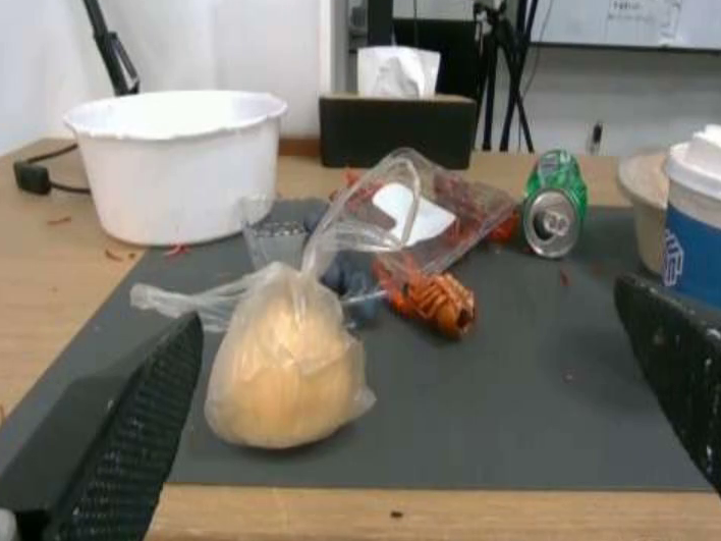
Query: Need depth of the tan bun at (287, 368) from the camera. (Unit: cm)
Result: Estimated at 25.8 centimetres.
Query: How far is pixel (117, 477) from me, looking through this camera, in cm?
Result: Roughly 8.2 centimetres from the viewpoint.
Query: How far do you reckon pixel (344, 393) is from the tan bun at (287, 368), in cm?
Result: Around 3.5 centimetres, point to point.
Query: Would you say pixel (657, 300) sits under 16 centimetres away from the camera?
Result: Yes
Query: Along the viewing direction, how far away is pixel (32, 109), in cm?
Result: Close to 83.5 centimetres.
